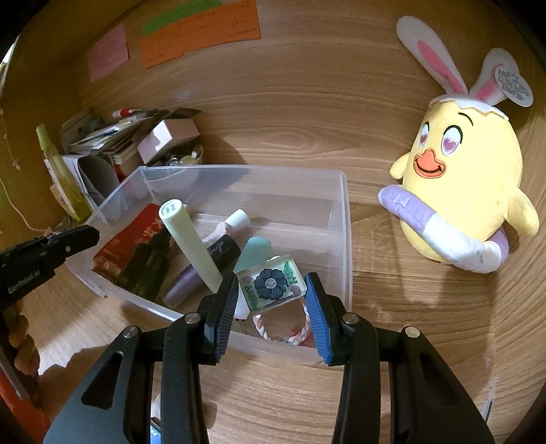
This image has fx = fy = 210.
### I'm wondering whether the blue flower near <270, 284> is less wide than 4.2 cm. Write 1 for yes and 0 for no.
1

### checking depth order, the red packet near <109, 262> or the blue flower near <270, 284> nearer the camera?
The blue flower

